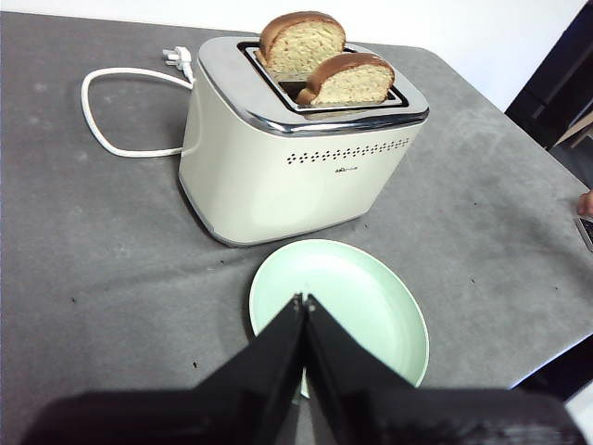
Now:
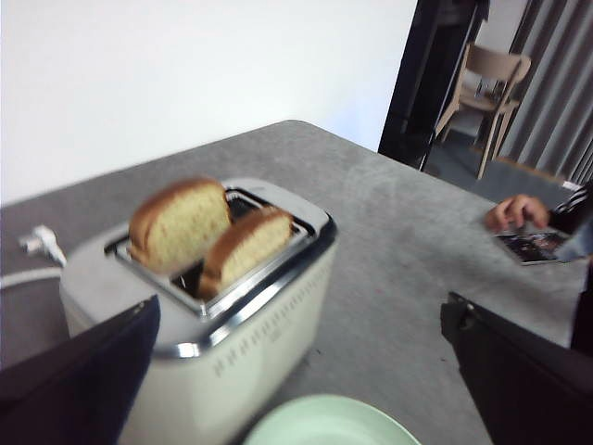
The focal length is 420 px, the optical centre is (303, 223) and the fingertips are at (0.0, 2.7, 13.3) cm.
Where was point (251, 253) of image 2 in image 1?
[348, 88]
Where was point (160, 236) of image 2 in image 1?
[282, 49]
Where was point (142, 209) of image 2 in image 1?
[276, 21]
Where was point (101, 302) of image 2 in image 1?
[225, 73]
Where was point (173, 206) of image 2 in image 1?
[301, 29]
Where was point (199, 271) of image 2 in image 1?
[302, 87]
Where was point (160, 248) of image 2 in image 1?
[278, 61]
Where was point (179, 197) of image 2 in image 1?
[309, 22]
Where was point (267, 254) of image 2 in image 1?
[360, 100]
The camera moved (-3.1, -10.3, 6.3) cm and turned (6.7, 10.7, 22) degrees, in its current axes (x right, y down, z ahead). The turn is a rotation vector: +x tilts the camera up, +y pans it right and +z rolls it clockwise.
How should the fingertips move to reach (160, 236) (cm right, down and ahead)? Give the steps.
Same point in image 1: (282, 49)
Lens distortion: small
Without the rotation = (282, 49) rotated by (-6.7, -10.7, -22) degrees = (150, 133)
Parallax in y = 133 - 236 = -103 px
Pixels from centre = 133 - 223 = -90 px
Depth = (focal length · move down - pixels from centre · move ahead) / parallax = (420 · (-10.3) - (-90) · 6.3) / (-103) = (-4326 - (-567)) / (-103) = -3759 / (-103) = 36.5 cm
Right of the camera = (x - centre x) · depth / focal length = (160 - 303) · 36.5 / 420 = -12.4 cm
Down from the camera = (y - centre y) · depth / focal length = (236 - 223) · 36.5 / 420 = 1.1 cm
Offset = (right, down, depth) - fingertips = (-12.4, 1.1, 36.5) - (0.0, 2.7, 13.3) = (-12.4, -1.6, 23.2) cm
Between the fingers? no
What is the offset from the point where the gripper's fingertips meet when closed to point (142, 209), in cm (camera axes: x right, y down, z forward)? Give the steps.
Same point in image 1: (276, 21)
Lens distortion: small
Without the rotation = (276, 21) rotated by (-6.7, -10.7, -22) degrees = (135, 109)
Parallax in y = 109 - 209 = -100 px
Pixels from centre = 109 - 223 = -114 px
Depth = (focal length · move down - pixels from centre · move ahead) / parallax = (420 · (-10.3) - (-114) · 6.3) / (-100) = (-4326 - (-718.2)) / (-100) = -3607.8 / (-100) = 36.1 cm
Right of the camera = (x - centre x) · depth / focal length = (142 - 303) · 36.1 / 420 = -13.8 cm
Down from the camera = (y - centre y) · depth / focal length = (209 - 223) · 36.1 / 420 = -1.2 cm
Offset = (right, down, depth) - fingertips = (-13.8, -1.2, 36.1) - (0.0, 2.7, 13.3) = (-13.8, -3.9, 22.8) cm
Between the fingers? no
